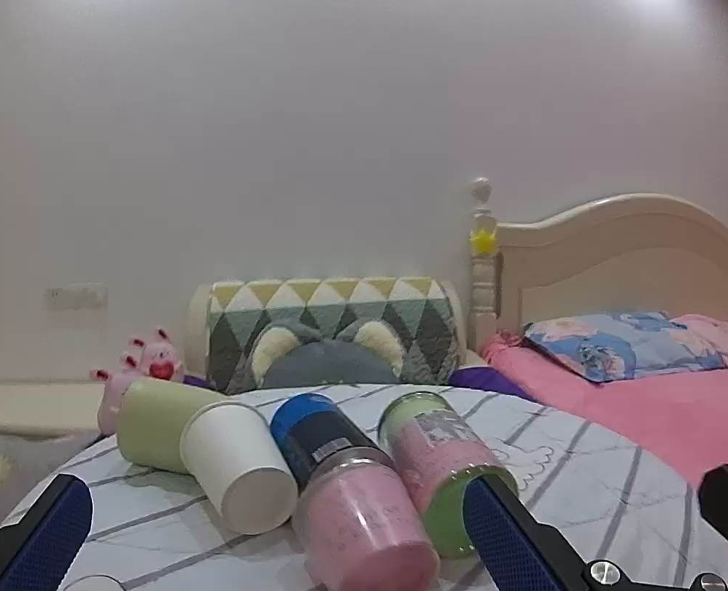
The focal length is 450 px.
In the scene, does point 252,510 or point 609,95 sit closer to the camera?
point 252,510

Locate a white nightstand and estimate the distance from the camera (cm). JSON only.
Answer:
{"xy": [8, 411], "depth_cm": 98.9}

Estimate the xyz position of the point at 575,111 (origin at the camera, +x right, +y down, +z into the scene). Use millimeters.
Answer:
(752, -641, 1347)

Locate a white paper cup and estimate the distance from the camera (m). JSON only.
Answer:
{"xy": [241, 476], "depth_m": 0.243}

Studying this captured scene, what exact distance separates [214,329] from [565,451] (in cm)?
94.8

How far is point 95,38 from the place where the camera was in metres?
1.12

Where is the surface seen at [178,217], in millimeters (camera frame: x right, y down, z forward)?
(-540, -243, 1246)

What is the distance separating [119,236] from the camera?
1229mm

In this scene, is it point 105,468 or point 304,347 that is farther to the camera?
point 304,347

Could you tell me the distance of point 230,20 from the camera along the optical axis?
3.855 feet

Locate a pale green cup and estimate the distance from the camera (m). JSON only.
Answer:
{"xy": [157, 433], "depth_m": 0.315}

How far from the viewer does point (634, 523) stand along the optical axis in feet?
0.80

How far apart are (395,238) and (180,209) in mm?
641

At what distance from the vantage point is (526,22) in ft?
4.22

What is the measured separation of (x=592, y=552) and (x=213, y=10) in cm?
153.4

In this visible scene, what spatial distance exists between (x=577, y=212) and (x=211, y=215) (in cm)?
116.1

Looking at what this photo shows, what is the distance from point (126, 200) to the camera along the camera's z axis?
3.990 ft

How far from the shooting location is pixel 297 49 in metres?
1.22

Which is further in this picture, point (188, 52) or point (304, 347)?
point (188, 52)

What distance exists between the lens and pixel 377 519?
0.20m
